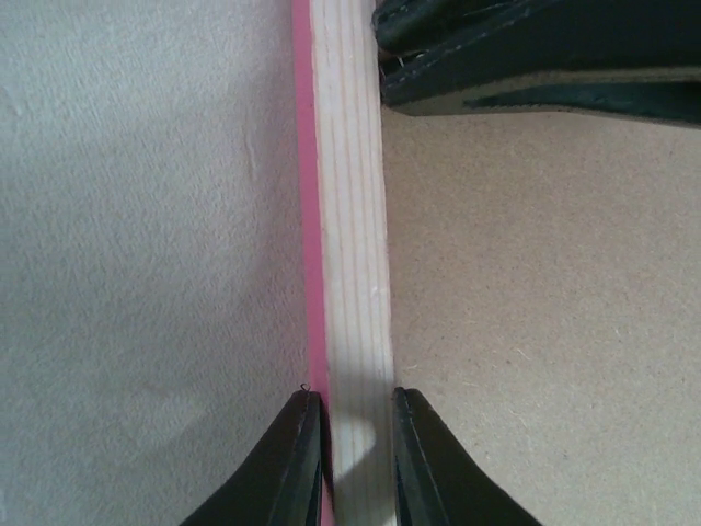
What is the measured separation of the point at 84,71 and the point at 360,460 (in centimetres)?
9.7

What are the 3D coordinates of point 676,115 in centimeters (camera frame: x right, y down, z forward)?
(6.4, -2.9, 8.3)

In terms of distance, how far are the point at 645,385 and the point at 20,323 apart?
16.7cm

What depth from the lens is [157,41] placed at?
92 millimetres

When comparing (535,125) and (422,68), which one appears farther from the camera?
(535,125)

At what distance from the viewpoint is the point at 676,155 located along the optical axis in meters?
0.137

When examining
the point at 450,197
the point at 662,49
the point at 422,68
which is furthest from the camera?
the point at 450,197

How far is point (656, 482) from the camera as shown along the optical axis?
0.437 feet

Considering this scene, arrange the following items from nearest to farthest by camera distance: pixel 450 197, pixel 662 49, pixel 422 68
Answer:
pixel 662 49 → pixel 422 68 → pixel 450 197

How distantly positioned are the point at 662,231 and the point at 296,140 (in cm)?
11.9

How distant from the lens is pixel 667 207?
0.446ft

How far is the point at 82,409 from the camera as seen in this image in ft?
0.288

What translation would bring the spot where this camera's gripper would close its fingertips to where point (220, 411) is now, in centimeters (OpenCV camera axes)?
(-3.1, -0.1, 0.1)

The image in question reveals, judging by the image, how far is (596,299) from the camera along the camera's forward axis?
0.416ft

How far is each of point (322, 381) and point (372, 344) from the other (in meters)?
0.013

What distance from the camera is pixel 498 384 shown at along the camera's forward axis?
0.382 ft

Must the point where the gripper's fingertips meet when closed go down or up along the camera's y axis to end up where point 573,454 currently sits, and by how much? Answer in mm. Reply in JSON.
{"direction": "down", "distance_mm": 22}

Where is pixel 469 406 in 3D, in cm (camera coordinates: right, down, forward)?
(3.1, 3.8, 11.4)

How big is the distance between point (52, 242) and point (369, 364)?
69mm

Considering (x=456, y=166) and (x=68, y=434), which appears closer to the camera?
(x=68, y=434)

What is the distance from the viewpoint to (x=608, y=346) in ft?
0.420

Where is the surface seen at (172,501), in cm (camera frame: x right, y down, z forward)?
(-3.9, 5.2, 9.3)

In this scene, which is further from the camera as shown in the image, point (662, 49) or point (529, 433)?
point (529, 433)

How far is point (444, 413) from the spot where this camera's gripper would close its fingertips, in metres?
0.028

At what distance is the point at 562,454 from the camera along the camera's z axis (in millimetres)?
123

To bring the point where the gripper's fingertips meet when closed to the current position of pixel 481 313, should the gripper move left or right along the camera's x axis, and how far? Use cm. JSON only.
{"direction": "right", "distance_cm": 3.3}

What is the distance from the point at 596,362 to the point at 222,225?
113 millimetres
